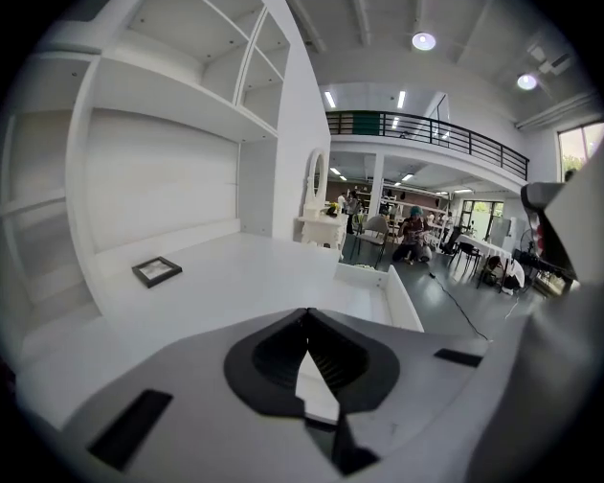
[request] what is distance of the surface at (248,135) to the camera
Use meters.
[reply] 0.563 meters
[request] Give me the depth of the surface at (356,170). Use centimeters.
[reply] 462.0 centimeters
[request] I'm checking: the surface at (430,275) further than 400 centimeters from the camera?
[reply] no
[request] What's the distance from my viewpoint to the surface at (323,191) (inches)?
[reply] 82.8 inches
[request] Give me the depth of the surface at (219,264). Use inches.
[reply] 17.5 inches
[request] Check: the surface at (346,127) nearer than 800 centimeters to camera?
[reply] yes
